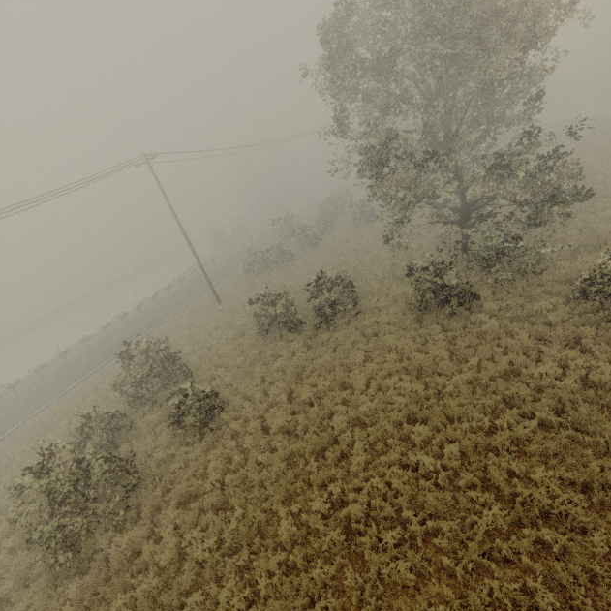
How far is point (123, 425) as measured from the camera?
14459 millimetres

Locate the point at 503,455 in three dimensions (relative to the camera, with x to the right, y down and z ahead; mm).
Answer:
(5127, 3891, 8021)

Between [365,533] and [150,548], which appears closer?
[365,533]

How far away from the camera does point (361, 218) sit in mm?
32173

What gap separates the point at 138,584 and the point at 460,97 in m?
22.3

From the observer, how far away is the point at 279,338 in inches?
704

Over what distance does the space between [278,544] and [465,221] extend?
15.8 metres

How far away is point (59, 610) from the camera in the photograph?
862cm

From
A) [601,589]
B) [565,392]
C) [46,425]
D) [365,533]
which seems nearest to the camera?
[601,589]

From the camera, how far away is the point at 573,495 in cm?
650

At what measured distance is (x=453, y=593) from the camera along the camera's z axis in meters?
6.25

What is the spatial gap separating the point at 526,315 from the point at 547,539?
27.4 ft

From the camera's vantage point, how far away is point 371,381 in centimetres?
1206

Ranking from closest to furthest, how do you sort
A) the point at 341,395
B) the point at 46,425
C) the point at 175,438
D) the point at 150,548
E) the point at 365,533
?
the point at 365,533 < the point at 150,548 < the point at 341,395 < the point at 175,438 < the point at 46,425

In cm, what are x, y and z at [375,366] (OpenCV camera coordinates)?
(274, 239, 1216)

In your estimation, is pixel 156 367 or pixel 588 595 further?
pixel 156 367

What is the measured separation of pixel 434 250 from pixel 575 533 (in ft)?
52.5

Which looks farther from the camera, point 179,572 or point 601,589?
point 179,572

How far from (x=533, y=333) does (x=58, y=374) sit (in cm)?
3164

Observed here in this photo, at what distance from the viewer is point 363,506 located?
793cm

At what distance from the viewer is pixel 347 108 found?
1381cm
